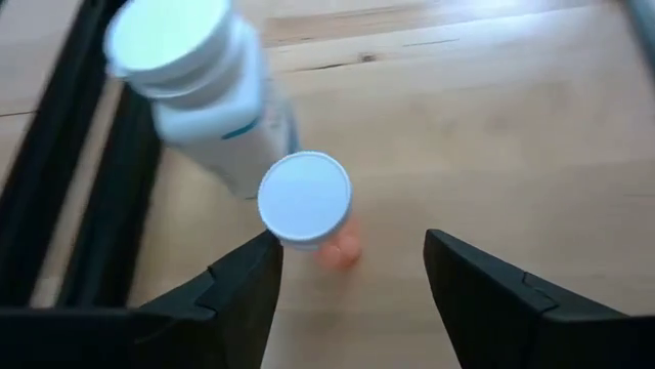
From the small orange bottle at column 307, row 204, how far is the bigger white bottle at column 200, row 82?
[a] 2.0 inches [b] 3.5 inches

a

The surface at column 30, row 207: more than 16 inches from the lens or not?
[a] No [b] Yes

a

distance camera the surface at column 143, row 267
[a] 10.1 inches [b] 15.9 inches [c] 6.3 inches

c

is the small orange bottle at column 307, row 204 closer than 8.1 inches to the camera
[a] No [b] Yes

b

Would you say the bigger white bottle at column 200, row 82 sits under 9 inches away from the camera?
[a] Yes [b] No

a

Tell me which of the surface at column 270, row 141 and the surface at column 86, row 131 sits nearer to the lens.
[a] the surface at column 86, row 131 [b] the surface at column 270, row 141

b

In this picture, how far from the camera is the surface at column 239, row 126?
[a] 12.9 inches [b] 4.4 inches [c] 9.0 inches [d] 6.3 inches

b

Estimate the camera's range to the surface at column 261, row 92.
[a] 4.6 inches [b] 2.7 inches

a

